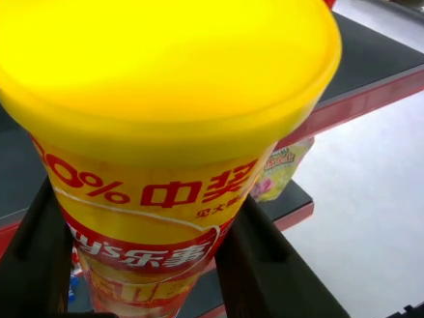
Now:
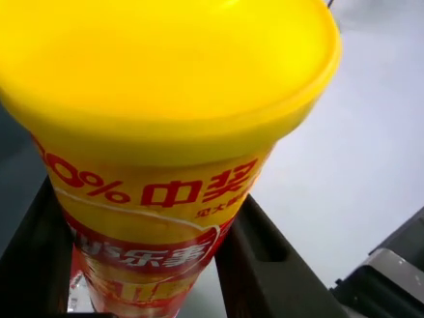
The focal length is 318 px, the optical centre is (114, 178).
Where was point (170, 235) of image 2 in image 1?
on the gripper
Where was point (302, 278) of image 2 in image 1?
on the gripper
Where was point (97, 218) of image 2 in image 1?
on the gripper
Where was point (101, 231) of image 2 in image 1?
on the gripper
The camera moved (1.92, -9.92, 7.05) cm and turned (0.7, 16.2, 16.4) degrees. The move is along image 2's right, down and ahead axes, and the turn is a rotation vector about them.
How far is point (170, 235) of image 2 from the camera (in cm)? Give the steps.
Match in image 1: it moves with the camera, so can't triangulate
Estimated depth ≈ 6.9 cm
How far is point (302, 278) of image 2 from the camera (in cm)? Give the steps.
Match in image 1: it moves with the camera, so can't triangulate
Estimated depth ≈ 7.2 cm
